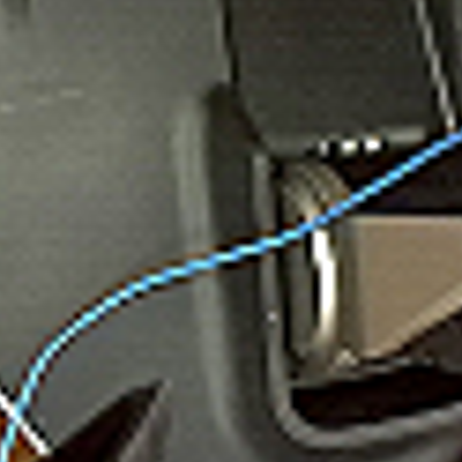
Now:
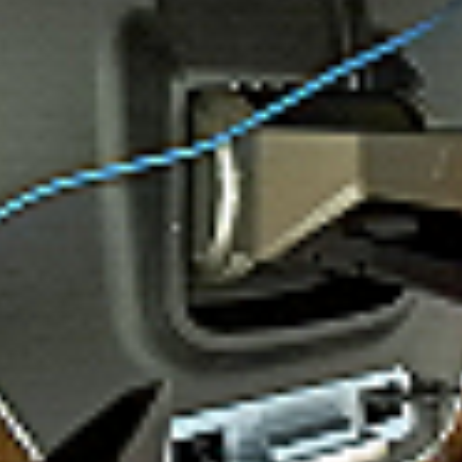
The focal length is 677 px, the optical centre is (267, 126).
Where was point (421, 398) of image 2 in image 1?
out of view
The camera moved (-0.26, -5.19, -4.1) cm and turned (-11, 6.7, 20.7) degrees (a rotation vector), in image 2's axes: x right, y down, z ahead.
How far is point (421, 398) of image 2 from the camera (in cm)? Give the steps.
Same point in image 1: out of view, so can't triangulate
Estimated depth ≈ 55.4 cm
